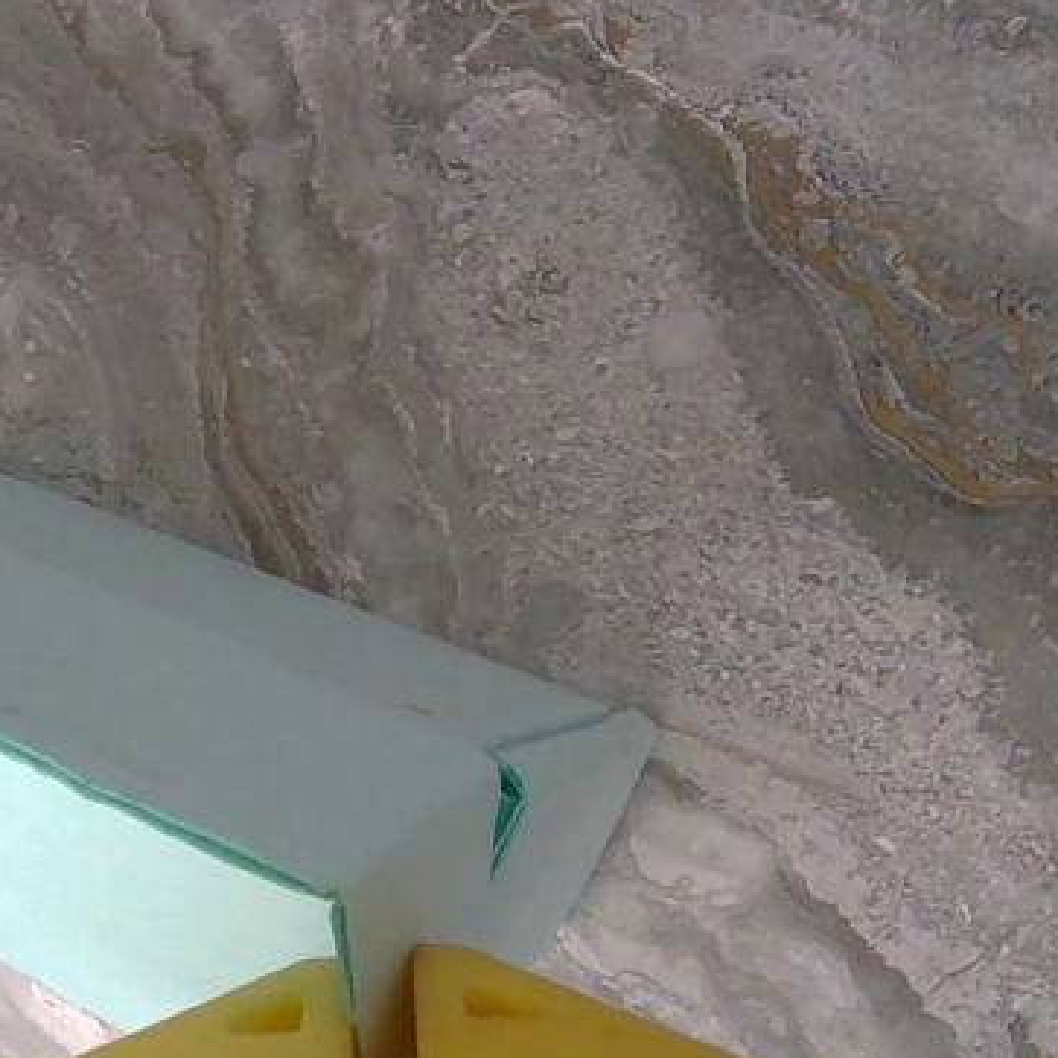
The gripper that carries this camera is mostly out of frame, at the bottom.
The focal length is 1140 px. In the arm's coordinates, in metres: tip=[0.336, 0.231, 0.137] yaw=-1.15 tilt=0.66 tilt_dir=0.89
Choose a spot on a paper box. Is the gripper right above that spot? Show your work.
Paper box: pixel (158, 773)
Spot straight below the gripper: (599, 863)
Gap right in the picture ≈ -0.017 m
Gap up in the picture ≈ 0.020 m
Picture right, in the arm's axes = (cos(yaw), sin(yaw)) = (cos(-1.15), sin(-1.15)) = (0.408, -0.913)
Picture up, in the arm's axes = (-sin(yaw), cos(yaw)) = (0.913, 0.408)
Move = gap right · picture right + gap up · picture up = -0.017 · (0.408, -0.913) + 0.020 · (0.913, 0.408) = (0.011, 0.024) m
Target = tip + move = (0.336, 0.231) + (0.011, 0.024) = (0.347, 0.255) m
Length of the move = √(0.011² + 0.024²) = 0.026 m
Lined up (within 0.02 m)? 0.026 ≥ 0.02, so no
